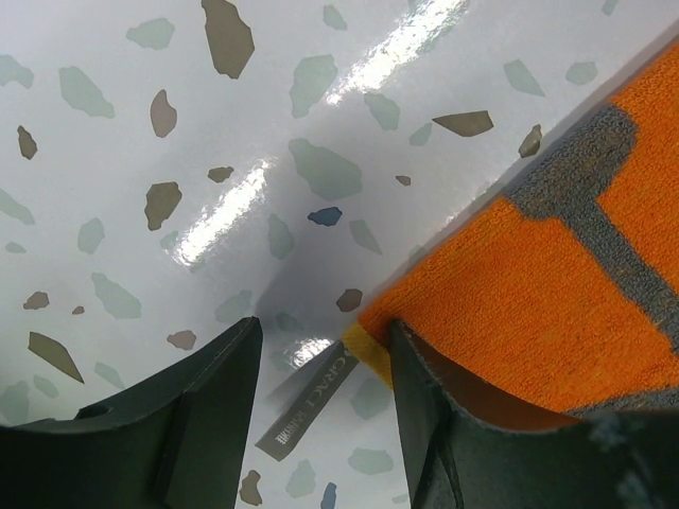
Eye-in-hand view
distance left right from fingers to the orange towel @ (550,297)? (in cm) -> right: 8.0
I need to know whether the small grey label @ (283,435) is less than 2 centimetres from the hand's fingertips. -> No
